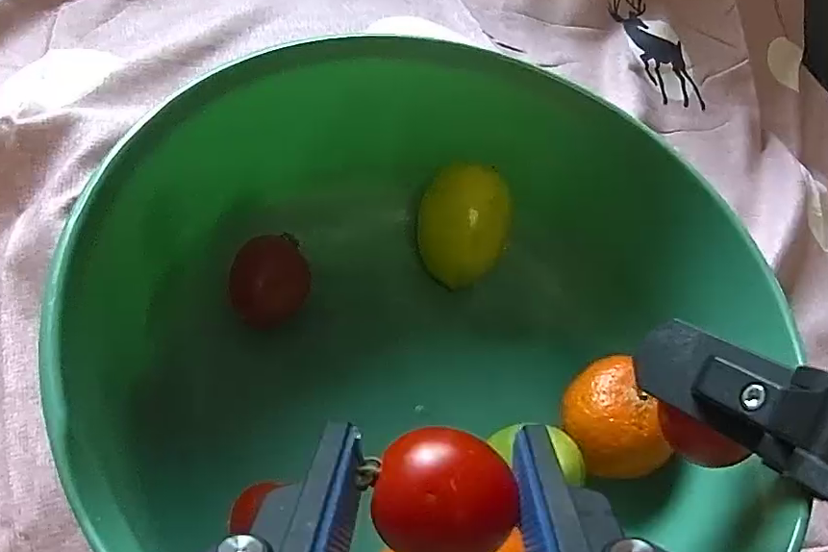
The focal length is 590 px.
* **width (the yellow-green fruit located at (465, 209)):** 3.4 cm.
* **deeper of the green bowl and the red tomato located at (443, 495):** The green bowl.
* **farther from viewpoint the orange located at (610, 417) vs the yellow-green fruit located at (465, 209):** The yellow-green fruit.
